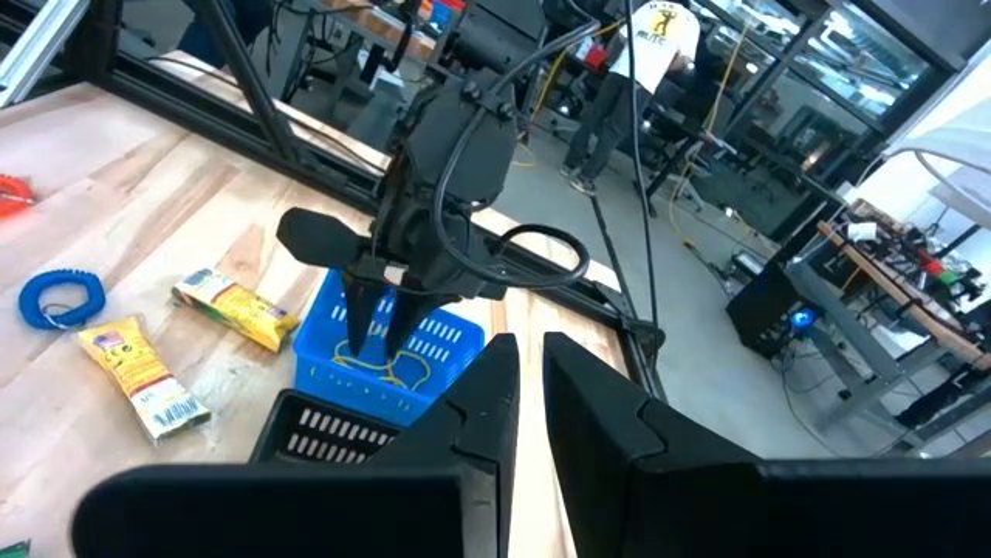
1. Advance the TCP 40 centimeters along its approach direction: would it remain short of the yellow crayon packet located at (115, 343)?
No
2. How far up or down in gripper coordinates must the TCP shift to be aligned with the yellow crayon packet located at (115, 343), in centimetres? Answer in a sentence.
The gripper should go 10.2 centimeters down.
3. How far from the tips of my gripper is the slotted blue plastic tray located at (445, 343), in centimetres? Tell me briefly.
roughly 38.1 centimeters
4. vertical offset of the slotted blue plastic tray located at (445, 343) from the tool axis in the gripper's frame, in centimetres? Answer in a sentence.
Go 17.6 centimeters down.
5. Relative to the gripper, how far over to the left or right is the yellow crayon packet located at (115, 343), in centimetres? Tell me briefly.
Should be 25.9 centimeters to the left.
